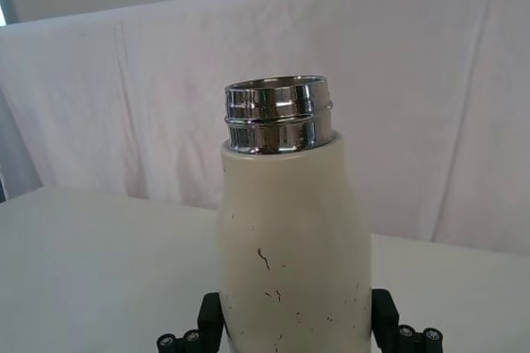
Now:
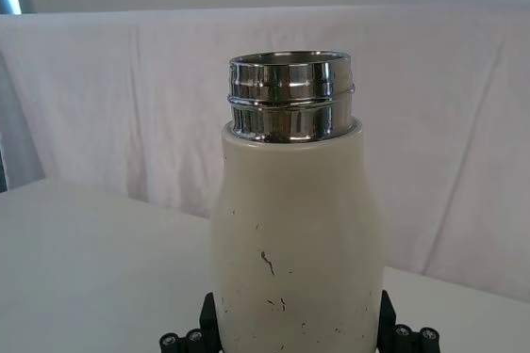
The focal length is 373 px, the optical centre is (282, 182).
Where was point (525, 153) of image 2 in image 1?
[523, 106]
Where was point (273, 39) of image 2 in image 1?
[258, 19]
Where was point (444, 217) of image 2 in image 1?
[447, 182]
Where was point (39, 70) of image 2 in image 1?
[28, 78]
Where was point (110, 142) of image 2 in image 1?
[105, 144]
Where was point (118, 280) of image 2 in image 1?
[122, 271]
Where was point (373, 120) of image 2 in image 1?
[367, 89]
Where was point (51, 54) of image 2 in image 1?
[39, 60]
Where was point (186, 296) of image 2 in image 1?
[192, 280]
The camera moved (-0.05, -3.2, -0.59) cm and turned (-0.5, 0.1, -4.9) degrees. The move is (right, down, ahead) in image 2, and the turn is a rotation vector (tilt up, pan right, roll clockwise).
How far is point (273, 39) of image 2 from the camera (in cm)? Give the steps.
In image 1: (258, 19)
Lens distortion: small
Corrected for the turn = (258, 19) rotated by (0.5, -0.1, 4.9) degrees = (271, 14)
Disparity in y = 14 - 39 = -25 px
Pixels from centre = 14 - 182 = -168 px
Depth = (focal length * move down - pixels from centre * move ahead) / disparity = (373 * (-3.2) - (-168) * (-0.59)) / (-25) = (-1193.6 - 99.12) / (-25) = -1292.72 / (-25) = 51.7 cm
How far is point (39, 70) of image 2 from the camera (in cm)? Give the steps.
In image 1: (28, 78)
Lens distortion: small
Corrected for the turn = (28, 78) rotated by (0.5, -0.1, 4.9) degrees = (36, 53)
Disparity in y = 53 - 70 = -17 px
Pixels from centre = 53 - 182 = -129 px
Depth = (focal length * move down - pixels from centre * move ahead) / disparity = (373 * (-3.2) - (-129) * (-0.59)) / (-17) = (-1193.6 - 76.11) / (-17) = -1269.71 / (-17) = 74.7 cm
